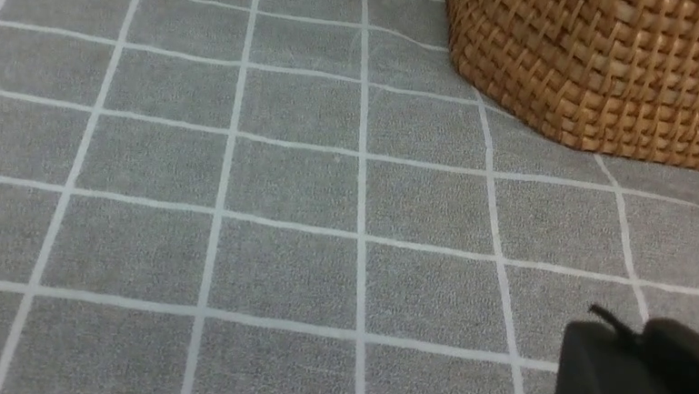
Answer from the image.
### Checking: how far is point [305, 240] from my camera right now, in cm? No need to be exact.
26 centimetres

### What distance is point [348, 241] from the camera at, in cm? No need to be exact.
27 centimetres

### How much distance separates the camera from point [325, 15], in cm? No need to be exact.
35 centimetres

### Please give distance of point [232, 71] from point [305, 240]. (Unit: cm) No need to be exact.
8 centimetres

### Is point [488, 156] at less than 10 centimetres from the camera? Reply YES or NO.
NO

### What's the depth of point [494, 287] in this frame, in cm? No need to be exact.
27 centimetres

